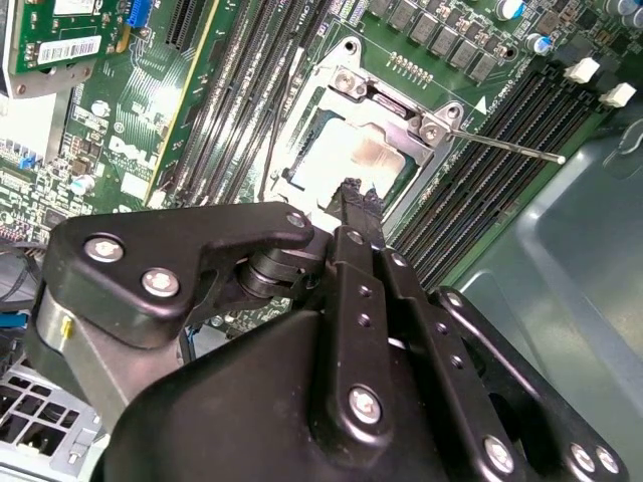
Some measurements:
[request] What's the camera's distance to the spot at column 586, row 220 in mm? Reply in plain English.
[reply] Estimated at 172 millimeters.
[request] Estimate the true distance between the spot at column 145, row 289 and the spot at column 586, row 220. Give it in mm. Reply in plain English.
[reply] Roughly 181 millimeters.
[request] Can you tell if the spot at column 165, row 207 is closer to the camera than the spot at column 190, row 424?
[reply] No.
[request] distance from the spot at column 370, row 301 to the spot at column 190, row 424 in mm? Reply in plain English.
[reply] The distance is about 48 millimeters.
